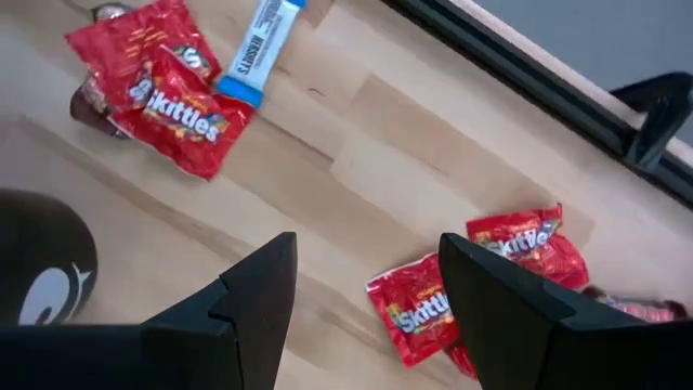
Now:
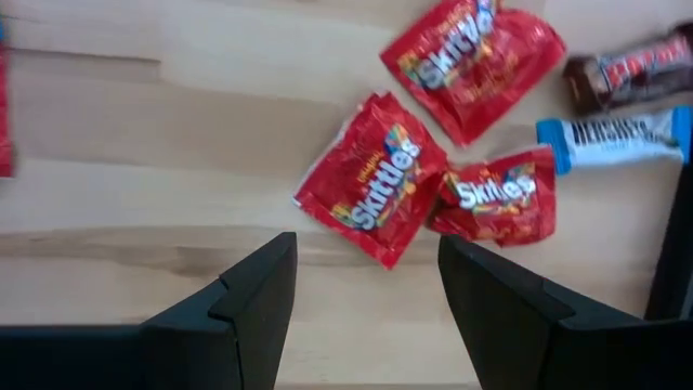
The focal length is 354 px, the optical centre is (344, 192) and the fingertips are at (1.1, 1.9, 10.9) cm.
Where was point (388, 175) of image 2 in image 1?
[438, 303]
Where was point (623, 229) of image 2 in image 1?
out of view
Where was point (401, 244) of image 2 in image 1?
[422, 354]
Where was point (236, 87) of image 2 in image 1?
[371, 198]
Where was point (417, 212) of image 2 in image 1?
[444, 337]
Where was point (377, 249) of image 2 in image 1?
[404, 349]
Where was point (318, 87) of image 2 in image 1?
[420, 223]
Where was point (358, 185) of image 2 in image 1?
[415, 299]
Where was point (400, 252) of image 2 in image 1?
[419, 360]
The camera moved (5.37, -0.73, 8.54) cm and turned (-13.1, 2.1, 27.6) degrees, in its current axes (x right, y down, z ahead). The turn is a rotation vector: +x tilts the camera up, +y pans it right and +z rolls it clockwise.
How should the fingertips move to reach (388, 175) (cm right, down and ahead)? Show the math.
Match in image 1: (438, 303)
Lens distortion: small
Without the rotation = (438, 303) rotated by (13.1, -2.1, -27.6) degrees = (442, 171)
Parallax in x = 442 - 388 = 54 px
Pixels from centre = 442 - 344 = 98 px
Depth = (focal length * move right - pixels from centre * move ahead) / parallax = (354 * 5.37 - 98 * 8.54) / 54 = (1900.98 - 836.92) / 54 = 1064.06 / 54 = 19.7 cm
Right of the camera = (x - centre x) * depth / focal length = (388 - 344) * 19.7 / 354 = 2.4 cm
Down from the camera = (y - centre y) * depth / focal length = (175 - 192) * 19.7 / 354 = -0.9 cm
From the fingertips = (right, down, depth) - fingertips = (2.4, -0.9, 19.7) - (1.1, 1.9, 10.9) = (1.3, -2.8, 8.8) cm
Would the fingertips close on that exact spot? no
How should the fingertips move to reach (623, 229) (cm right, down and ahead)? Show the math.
Match in image 1: out of view, so can't triangulate
Depth by eye ~ 23.2 cm
Right of the camera ~ 18.5 cm
Down from the camera ~ 2.4 cm
From the fingertips = (right, down, depth) - fingertips = (18.5, 2.4, 23.2) - (1.1, 1.9, 10.9) = (17.4, 0.5, 12.3) cm
Would the fingertips close on that exact spot? no
